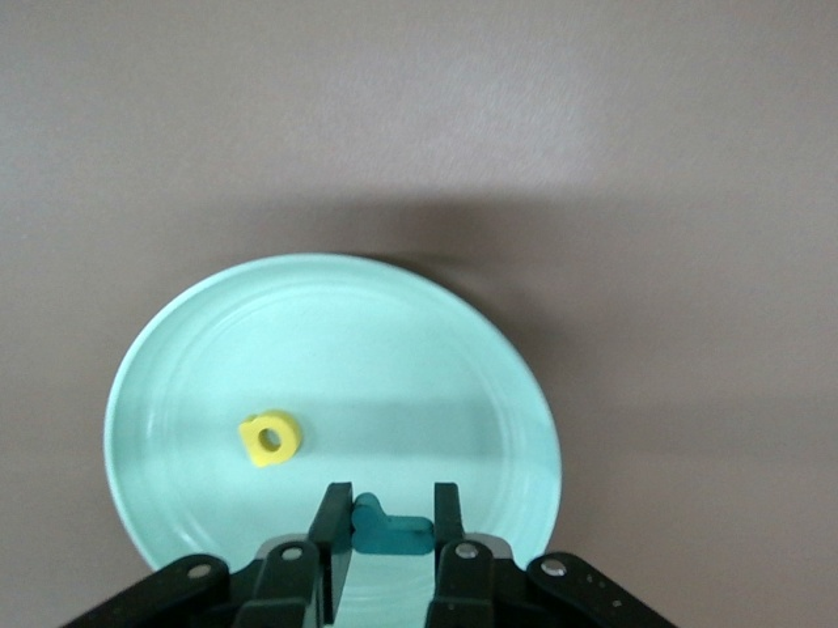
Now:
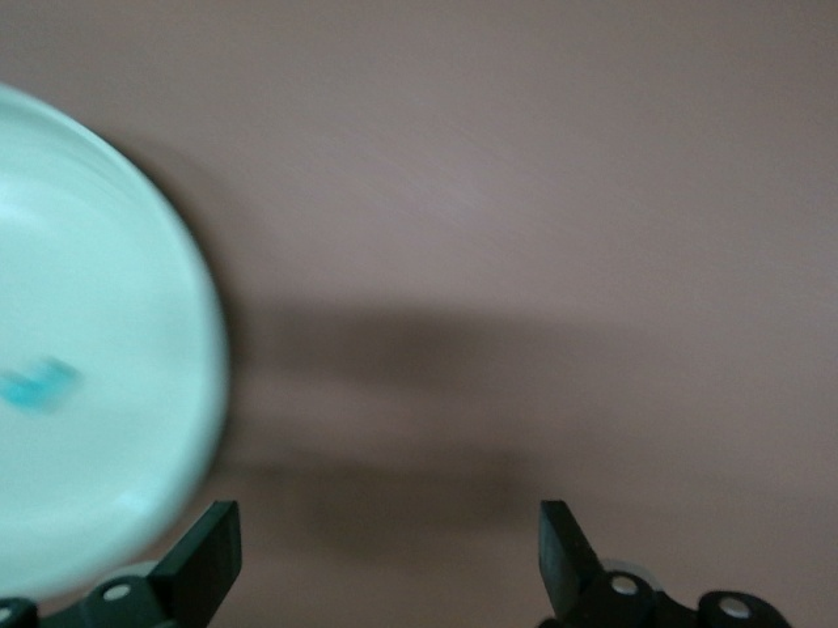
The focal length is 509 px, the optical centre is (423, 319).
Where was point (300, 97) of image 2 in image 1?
[584, 183]
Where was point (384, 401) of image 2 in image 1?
[682, 454]
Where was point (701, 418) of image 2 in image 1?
out of view
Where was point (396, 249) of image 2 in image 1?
[689, 316]
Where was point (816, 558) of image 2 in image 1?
out of view
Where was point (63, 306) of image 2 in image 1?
[383, 415]
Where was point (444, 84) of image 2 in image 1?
[736, 142]
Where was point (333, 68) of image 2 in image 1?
[616, 147]
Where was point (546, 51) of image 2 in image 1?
out of view
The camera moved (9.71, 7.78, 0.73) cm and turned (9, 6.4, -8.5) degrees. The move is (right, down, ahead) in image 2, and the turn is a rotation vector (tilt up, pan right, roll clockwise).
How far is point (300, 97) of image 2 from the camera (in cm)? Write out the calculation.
Match in image 1: (584, 183)
Lens distortion: small
Without the rotation = (584, 183) rotated by (-9, -6.4, 8.5) degrees = (532, 288)
Parallax in x = 532 - 300 = 232 px
Pixels from centre = 532 - 423 = 109 px
Depth = (focal length * move right - pixels from centre * move ahead) / parallax = (509 * 9.71 - 109 * 0.73) / 232 = (4942.39 - 79.57) / 232 = 4862.82 / 232 = 21.0 cm
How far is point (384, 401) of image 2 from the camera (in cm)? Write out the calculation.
Match in image 1: (682, 454)
Lens distortion: small
Without the rotation = (682, 454) rotated by (-9, -6.4, 8.5) degrees = (599, 569)
Parallax in x = 599 - 384 = 215 px
Pixels from centre = 599 - 423 = 176 px
Depth = (focal length * move right - pixels from centre * move ahead) / parallax = (509 * 9.71 - 176 * 0.73) / 215 = (4942.39 - 128.48) / 215 = 4813.91 / 215 = 22.4 cm
